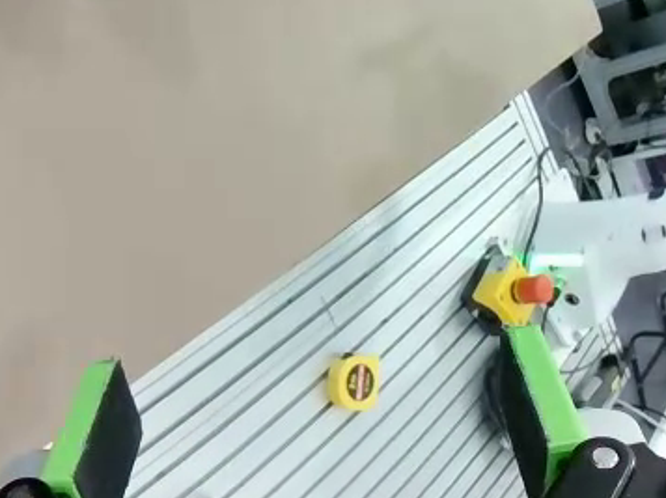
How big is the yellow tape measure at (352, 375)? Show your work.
True size ~ 6.0 cm
Edge pixels: (352, 355), (352, 411)
Apparent size = 411 - 355 = 56 px
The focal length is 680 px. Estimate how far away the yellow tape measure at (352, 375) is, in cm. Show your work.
Depth = focal length * true size / apparent size = 680 * 6.0 / 56 = 72.9 cm
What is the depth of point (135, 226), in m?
0.45
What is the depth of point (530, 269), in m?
0.92
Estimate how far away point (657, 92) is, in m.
2.62
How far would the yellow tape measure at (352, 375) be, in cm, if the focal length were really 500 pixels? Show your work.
Depth = focal length * true size / apparent size = 500 * 6.0 / 56 = 53.6 cm
